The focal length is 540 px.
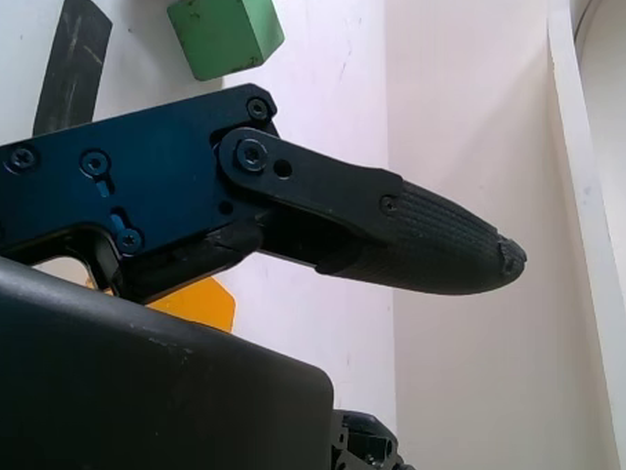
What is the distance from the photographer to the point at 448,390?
0.622 meters

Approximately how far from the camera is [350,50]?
64.2 cm

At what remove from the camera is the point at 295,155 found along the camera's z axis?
0.091 m

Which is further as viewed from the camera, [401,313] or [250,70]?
[401,313]

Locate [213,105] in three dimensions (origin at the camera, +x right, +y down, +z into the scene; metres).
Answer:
(-0.017, -0.022, 0.090)

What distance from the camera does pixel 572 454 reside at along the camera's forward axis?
0.553m

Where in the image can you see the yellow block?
(199, 303)

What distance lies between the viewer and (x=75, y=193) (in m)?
0.076

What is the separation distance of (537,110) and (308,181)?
0.664 meters

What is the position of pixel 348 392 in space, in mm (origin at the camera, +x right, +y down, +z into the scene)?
(33, 149, 514)

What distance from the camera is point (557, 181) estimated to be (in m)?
0.642

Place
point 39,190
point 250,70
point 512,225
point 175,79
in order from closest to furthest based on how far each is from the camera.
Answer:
1. point 39,190
2. point 175,79
3. point 250,70
4. point 512,225

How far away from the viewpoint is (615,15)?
2.443 feet

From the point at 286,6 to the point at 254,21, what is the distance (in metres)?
0.182

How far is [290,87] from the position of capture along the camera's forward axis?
461 mm

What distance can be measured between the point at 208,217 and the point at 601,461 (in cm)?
59.0

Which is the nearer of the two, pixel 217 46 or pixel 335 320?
pixel 217 46

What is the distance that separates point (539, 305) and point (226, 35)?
1.528ft
